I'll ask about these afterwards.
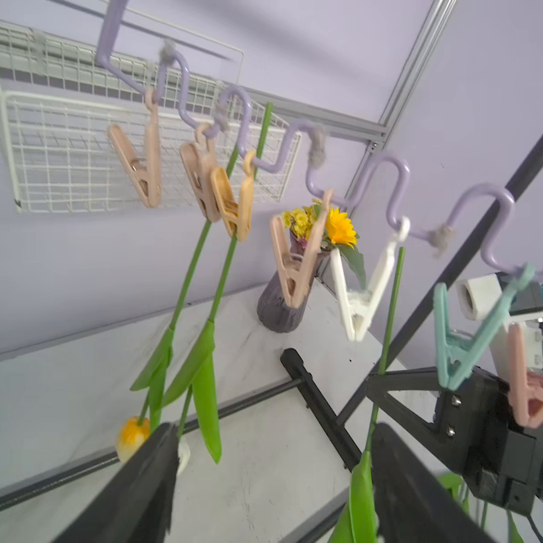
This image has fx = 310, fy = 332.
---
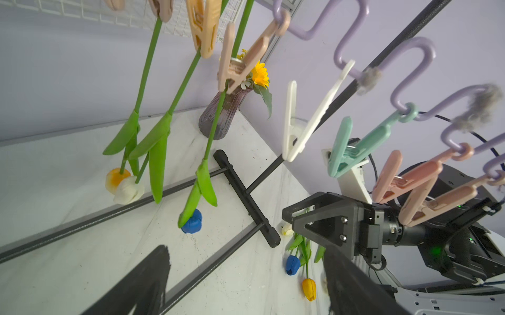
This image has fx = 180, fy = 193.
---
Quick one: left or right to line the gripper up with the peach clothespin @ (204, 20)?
Left
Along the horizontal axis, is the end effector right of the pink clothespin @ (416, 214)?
No
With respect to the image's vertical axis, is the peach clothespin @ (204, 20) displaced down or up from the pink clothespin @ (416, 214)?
Up
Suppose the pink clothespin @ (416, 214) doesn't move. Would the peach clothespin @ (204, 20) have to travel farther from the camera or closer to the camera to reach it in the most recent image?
Farther
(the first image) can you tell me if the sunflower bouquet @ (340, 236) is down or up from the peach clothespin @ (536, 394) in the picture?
Up
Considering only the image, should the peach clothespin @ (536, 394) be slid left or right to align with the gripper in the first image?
Left
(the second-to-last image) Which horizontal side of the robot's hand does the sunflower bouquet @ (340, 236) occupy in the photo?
Right
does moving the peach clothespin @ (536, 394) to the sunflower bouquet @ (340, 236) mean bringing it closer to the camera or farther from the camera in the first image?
Farther
